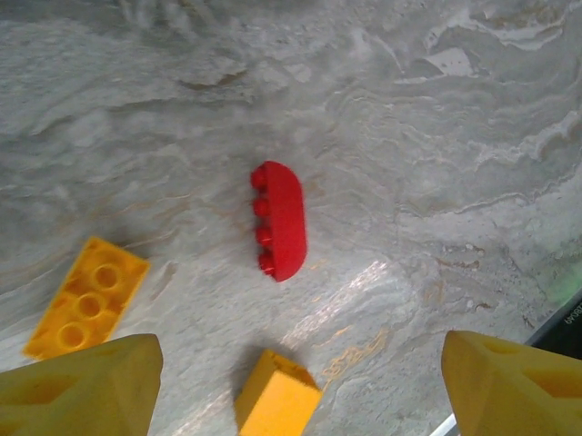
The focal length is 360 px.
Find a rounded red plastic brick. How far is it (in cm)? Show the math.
Location: (280, 221)
Edges: (275, 162), (284, 280)
Apparent span = √((284 - 275)² + (280 - 162)²) = 118 px
Actual span ≈ 6.2 cm
Distance = focal length · actual span / apparent span = 360 · 6.2 / 118 = 18.9 cm
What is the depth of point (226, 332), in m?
0.21
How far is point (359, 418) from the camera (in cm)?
23.4
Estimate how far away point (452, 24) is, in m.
0.24
